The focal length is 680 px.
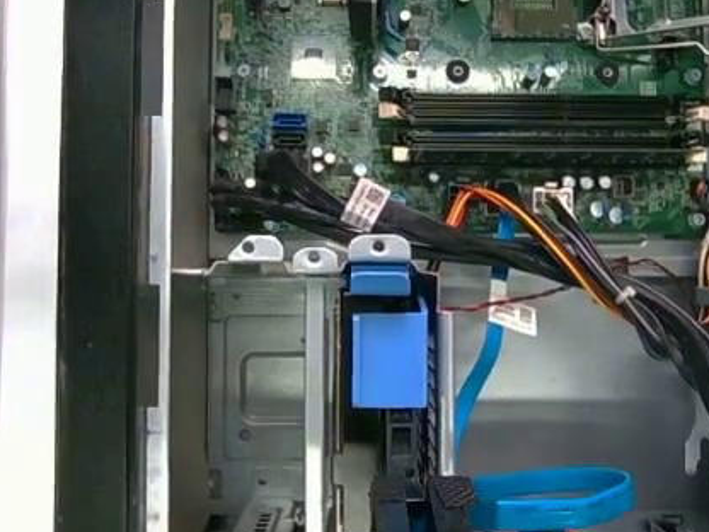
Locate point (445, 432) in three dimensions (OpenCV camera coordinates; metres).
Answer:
(0.027, 0.049, 0.202)

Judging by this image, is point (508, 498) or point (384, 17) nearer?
point (508, 498)

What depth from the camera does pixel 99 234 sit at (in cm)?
17.6

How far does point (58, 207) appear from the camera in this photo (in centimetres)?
17.7

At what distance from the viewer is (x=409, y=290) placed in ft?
0.634

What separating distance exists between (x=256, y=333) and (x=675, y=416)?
0.223m

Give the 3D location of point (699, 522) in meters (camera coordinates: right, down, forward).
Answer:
(0.177, 0.132, 0.342)

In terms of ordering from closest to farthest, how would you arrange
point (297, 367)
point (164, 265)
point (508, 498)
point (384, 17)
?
point (164, 265)
point (508, 498)
point (384, 17)
point (297, 367)

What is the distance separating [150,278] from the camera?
0.182m

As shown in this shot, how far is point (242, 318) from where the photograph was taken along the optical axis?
347mm

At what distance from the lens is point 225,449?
0.345 meters

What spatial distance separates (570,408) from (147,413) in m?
0.242

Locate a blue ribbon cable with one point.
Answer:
(558, 495)

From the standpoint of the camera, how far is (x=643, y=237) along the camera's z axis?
0.338m

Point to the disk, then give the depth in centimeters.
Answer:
(404, 461), 19.5 centimeters

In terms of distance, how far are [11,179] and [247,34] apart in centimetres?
14.6

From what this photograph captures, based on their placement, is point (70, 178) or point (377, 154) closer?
point (70, 178)

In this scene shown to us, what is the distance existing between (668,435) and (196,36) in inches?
12.08

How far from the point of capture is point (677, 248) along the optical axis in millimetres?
340
